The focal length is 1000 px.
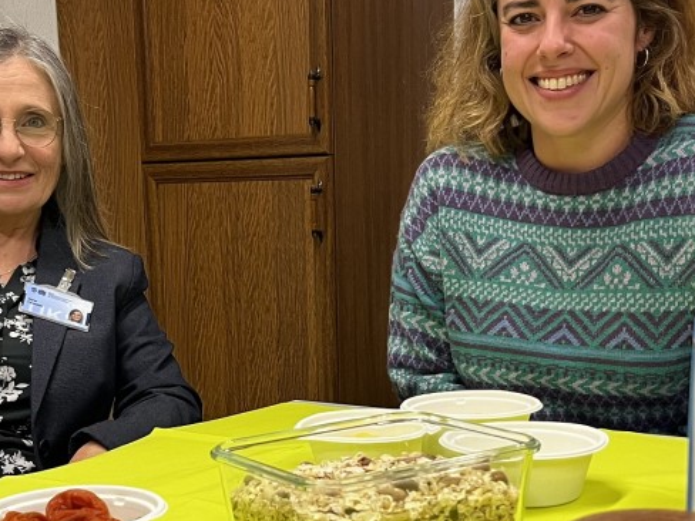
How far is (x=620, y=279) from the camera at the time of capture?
154 cm

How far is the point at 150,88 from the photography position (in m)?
3.36

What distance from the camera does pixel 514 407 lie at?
1.24 metres

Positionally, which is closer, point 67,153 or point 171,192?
point 67,153

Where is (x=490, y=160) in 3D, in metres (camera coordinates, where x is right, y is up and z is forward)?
(0.24, 0.17, 1.70)

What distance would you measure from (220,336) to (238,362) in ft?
0.36

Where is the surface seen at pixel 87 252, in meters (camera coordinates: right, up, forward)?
(-0.49, 0.01, 1.86)

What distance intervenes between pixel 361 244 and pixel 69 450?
1.60 metres

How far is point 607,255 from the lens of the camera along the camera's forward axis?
1545 millimetres

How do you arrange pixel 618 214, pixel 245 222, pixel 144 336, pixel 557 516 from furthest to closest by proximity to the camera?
pixel 245 222
pixel 144 336
pixel 618 214
pixel 557 516

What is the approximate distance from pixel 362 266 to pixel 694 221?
1736mm

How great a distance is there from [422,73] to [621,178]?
1.86m

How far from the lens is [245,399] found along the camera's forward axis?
3256mm

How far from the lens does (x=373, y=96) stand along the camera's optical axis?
10.3ft

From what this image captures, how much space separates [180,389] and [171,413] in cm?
9

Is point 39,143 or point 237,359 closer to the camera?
point 39,143

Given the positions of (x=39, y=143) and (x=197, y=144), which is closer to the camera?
(x=39, y=143)

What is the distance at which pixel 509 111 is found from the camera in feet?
5.67

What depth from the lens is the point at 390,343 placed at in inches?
68.8

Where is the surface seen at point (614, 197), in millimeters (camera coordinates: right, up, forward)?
(413, 98, 1558)

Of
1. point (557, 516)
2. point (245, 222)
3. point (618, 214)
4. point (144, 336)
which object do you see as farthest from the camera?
point (245, 222)

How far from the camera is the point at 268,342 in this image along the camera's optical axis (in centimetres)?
319

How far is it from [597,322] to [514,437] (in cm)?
63
